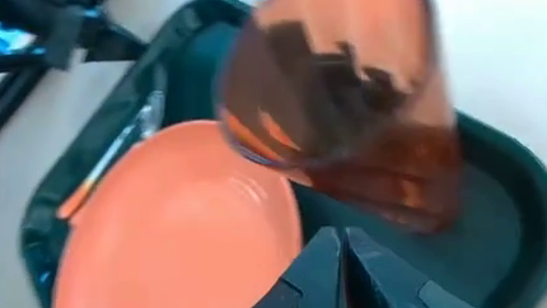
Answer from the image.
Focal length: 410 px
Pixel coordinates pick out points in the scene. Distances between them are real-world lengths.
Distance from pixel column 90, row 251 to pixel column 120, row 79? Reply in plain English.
It's about 236 mm.
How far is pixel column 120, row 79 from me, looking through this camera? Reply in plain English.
I'd say 548 mm.
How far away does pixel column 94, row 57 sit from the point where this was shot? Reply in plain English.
I'd estimate 474 mm.
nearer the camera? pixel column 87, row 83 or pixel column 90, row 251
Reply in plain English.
Closer: pixel column 90, row 251
